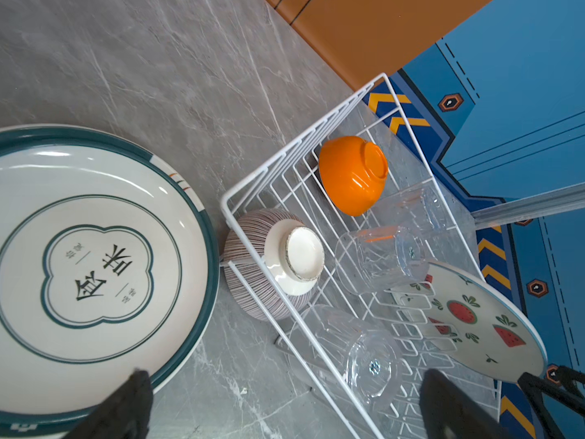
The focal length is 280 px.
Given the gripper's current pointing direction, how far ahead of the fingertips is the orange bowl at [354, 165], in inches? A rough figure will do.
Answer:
About 12 inches.
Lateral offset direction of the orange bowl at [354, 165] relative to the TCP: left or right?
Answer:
Right.
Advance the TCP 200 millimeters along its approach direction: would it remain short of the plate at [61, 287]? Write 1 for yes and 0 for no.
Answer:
0
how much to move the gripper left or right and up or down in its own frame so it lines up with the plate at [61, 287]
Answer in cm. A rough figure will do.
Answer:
Left: 16 centimeters, then down: 3 centimeters.
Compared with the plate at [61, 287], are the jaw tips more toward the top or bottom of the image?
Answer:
Bottom.
